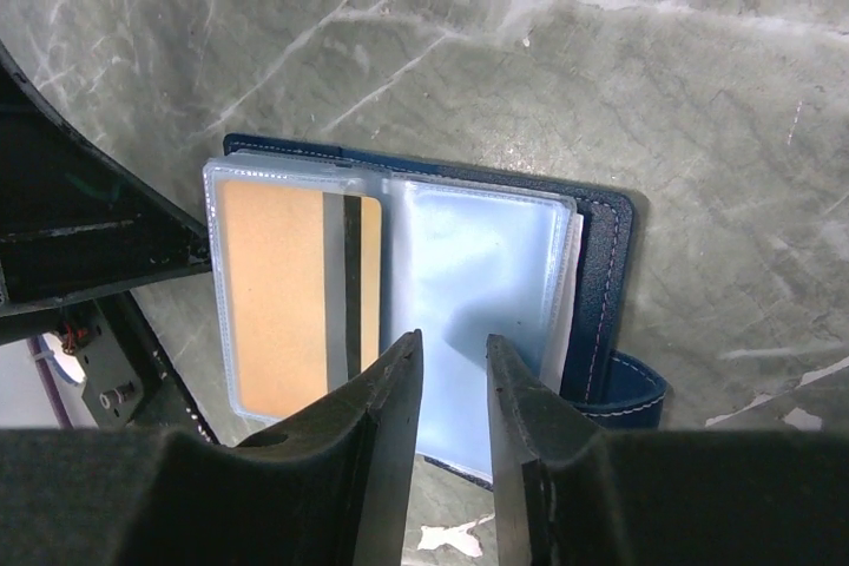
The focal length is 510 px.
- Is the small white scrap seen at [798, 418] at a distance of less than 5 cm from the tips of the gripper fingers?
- No.
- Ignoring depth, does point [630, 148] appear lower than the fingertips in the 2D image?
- No.
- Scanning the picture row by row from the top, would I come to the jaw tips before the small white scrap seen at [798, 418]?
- Yes.
